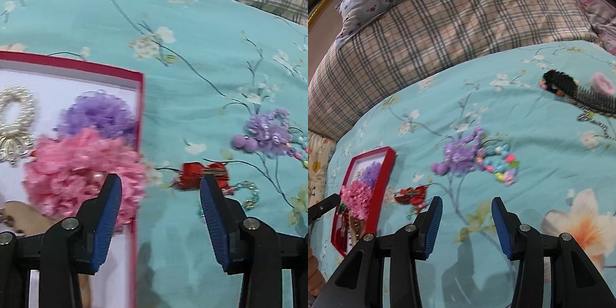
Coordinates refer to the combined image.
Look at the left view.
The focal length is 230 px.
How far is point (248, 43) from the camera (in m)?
0.363
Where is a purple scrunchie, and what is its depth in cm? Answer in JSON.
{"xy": [96, 115], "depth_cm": 20.9}
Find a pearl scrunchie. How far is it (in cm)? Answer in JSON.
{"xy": [12, 108], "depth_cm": 21.5}
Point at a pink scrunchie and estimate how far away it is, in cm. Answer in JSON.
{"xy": [82, 174], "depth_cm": 15.7}
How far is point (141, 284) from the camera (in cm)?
16.6
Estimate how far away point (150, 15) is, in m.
0.327
